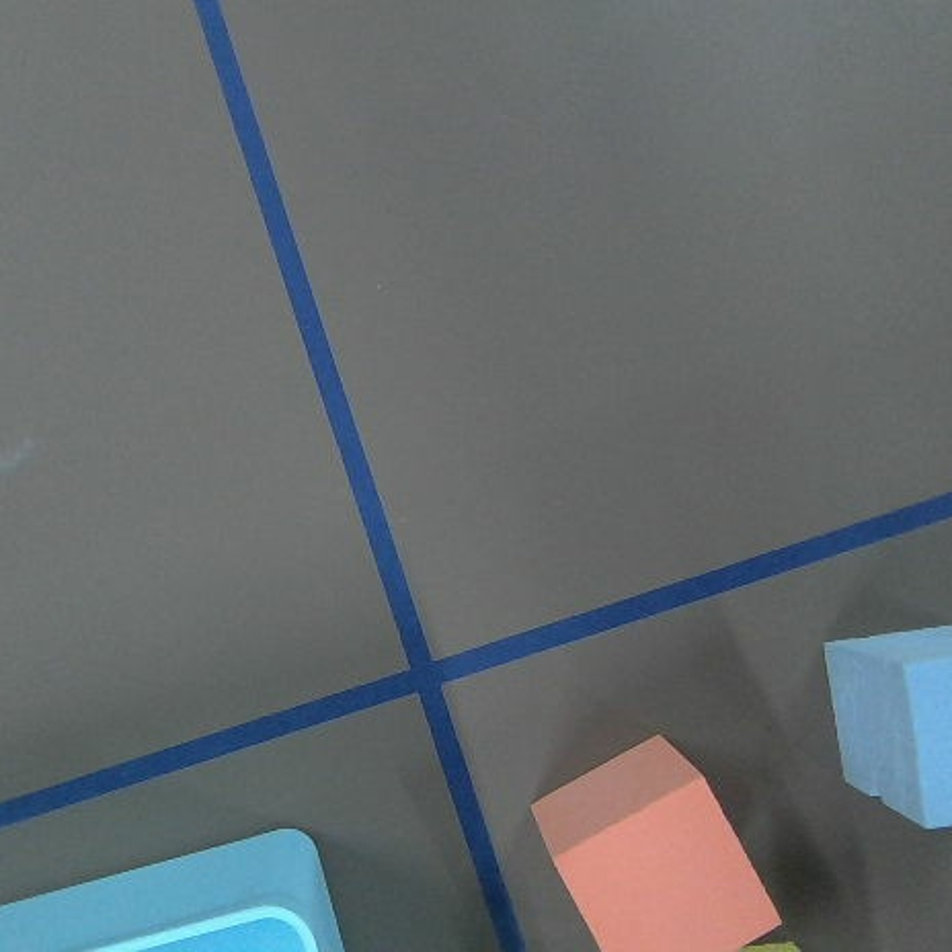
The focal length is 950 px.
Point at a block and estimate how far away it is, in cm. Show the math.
Pixel: (653, 864)
Endpoints: (579, 906), (729, 825)
Size in the image = sqrt((729 - 579)^2 + (906 - 825)^2) = 170 px
Real size ≈ 6.0 cm
Distance from the camera = focal length * real size / size in the image = 950 * 6.0 / 170 = 33.5 cm
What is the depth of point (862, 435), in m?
0.398
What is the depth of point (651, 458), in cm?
39.8
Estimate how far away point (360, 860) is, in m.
0.395
